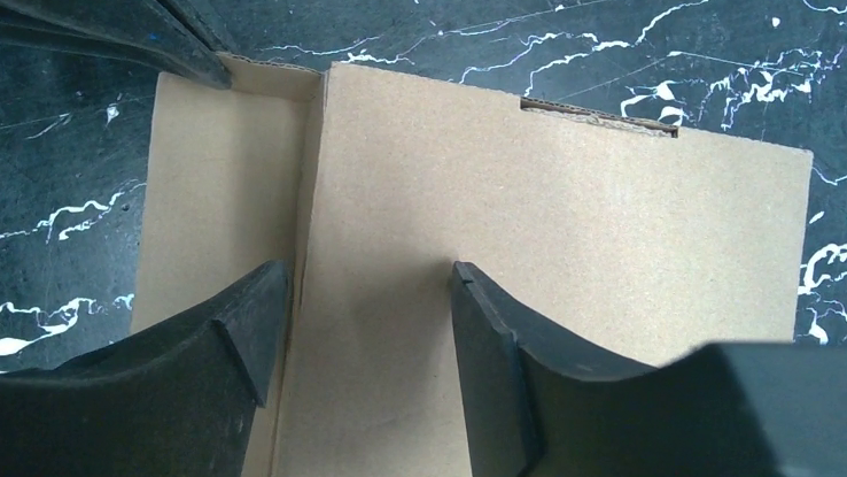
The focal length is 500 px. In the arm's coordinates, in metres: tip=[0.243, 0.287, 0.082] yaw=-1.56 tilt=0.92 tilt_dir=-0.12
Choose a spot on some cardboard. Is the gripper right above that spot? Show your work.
Cardboard: pixel (631, 220)
Spot straight below the gripper: (364, 271)
Error right in the picture ≈ 0.089 m
Error up in the picture ≈ 0.015 m
Picture right, in the arm's axes = (cos(yaw), sin(yaw)) = (cos(-1.56), sin(-1.56)) = (0.011, -1.000)
Picture up, in the arm's axes = (-sin(yaw), cos(yaw)) = (1.000, 0.011)
Move = error right × picture right + error up × picture up = 0.089 × (0.011, -1.000) + 0.015 × (1.000, 0.011) = (0.016, -0.089) m
New position = tip + move = (0.243, 0.287) + (0.016, -0.089) = (0.259, 0.198) m
Distance to move = √(0.016² + (-0.089)²) = 0.090 m
Lined up (within 0.02 m)? 0.090 ≥ 0.02, so no
